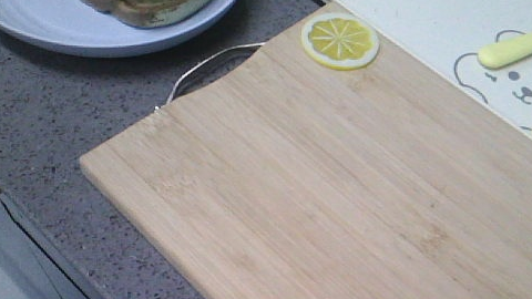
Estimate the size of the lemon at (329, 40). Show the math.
Actual span ≈ 5.8 cm
Opposite edges: (302, 40), (378, 40)
Span in pixels = 378 − 302 = 76 px
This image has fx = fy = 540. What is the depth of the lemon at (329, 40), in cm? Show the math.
Depth = focal length × actual span ÷ span in pixels = 540 × 5.8 ÷ 76 = 41.2 cm
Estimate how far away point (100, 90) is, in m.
0.388
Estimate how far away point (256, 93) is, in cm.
37.9
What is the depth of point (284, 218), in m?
0.330
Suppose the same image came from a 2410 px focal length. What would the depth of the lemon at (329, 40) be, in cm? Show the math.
Depth = focal length × actual span ÷ span in pixels = 2410 × 5.8 ÷ 76 = 183.9 cm
